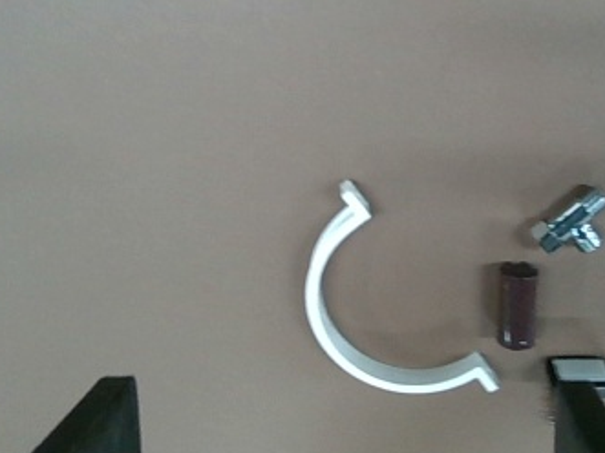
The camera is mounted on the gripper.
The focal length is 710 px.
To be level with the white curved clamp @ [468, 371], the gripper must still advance 374 mm.
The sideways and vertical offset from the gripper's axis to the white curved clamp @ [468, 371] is 70 mm right and 141 mm down.
